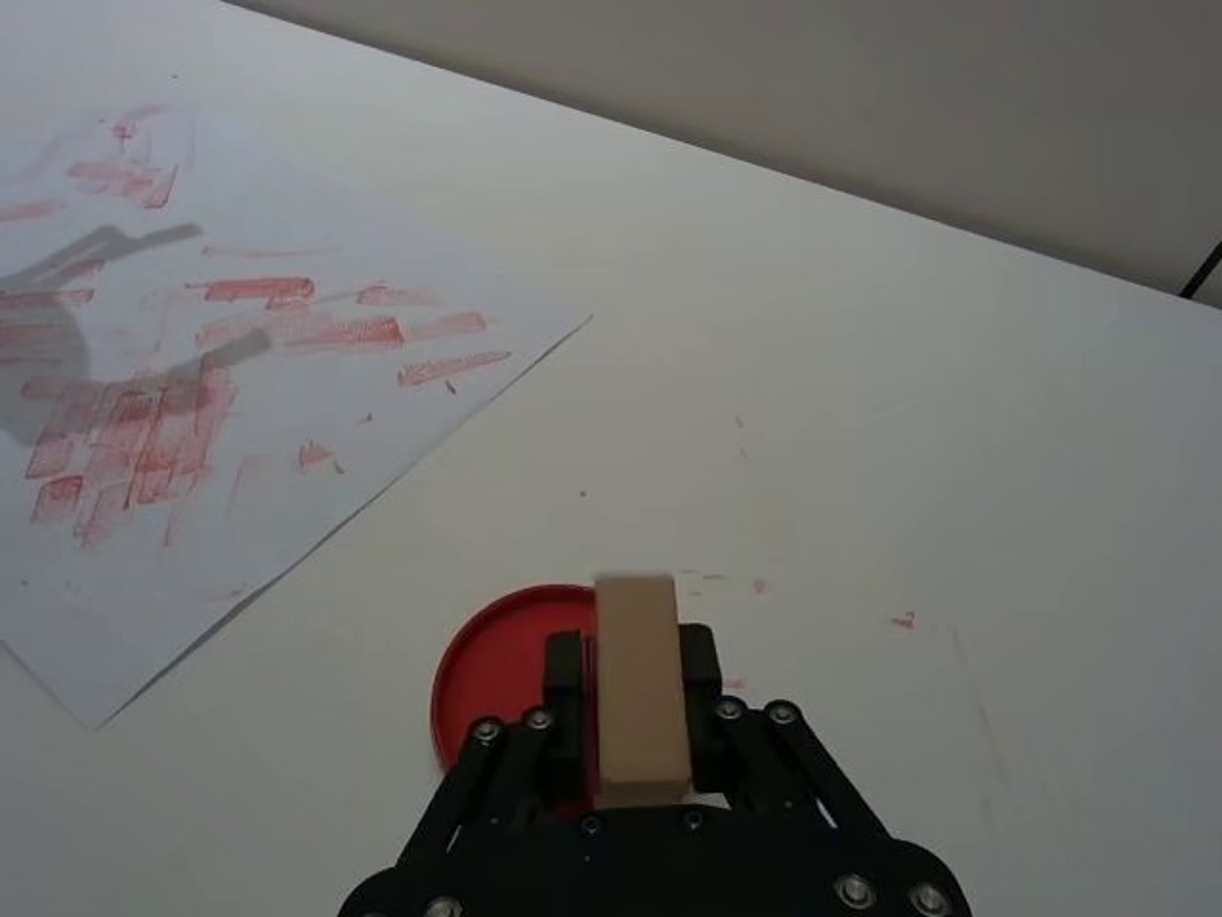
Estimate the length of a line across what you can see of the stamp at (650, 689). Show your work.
Real span ≈ 1.6 cm
Endpoints: (598, 690), (682, 689)
Span in pixels = sqrt((682 - 598)^2 + (690 - 689)^2) = 84 px
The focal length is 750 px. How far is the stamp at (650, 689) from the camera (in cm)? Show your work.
Distance from the camera = focal length * real span / span in pixels = 750 * 1.6 / 84 = 14.3 cm
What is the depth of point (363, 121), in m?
0.38
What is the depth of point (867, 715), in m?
0.20
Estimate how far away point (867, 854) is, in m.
0.10
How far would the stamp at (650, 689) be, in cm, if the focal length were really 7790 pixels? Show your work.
Distance from the camera = focal length * real span / span in pixels = 7790 * 1.6 / 84 = 148.4 cm
